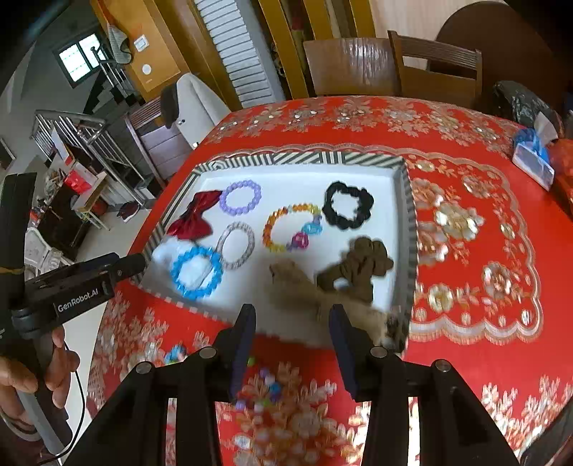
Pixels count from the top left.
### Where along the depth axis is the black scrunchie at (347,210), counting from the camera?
Somewhere near 9.7 in.

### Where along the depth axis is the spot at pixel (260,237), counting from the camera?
Somewhere near 10.2 in.

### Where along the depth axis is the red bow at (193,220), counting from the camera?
Somewhere near 10.9 in.

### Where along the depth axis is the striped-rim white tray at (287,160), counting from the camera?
Somewhere near 11.2 in.

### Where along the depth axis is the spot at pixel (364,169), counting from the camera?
Somewhere near 10.2 in.

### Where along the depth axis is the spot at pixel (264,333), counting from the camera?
Somewhere near 7.9 in.

